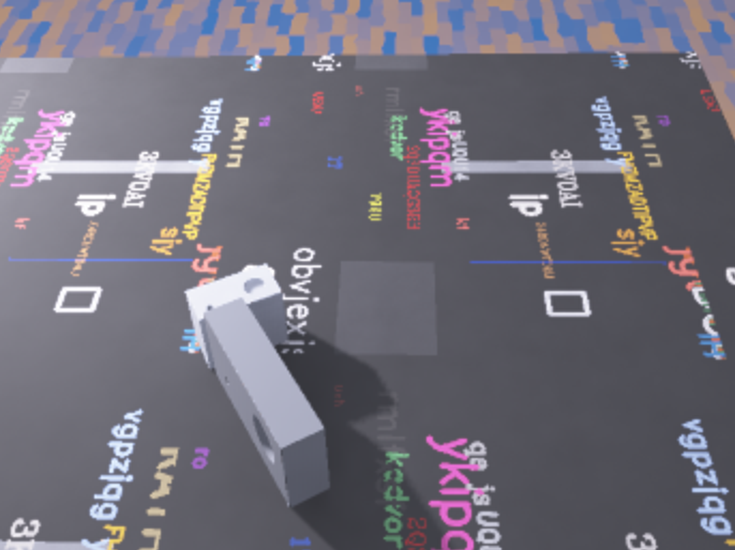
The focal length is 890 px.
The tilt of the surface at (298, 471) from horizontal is 90°.
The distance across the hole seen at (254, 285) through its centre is 16 mm.
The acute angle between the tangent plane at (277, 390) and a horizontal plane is 0°.
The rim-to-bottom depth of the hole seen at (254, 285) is 4 mm.
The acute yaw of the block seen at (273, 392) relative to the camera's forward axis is 28°.
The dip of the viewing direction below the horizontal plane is 45°.
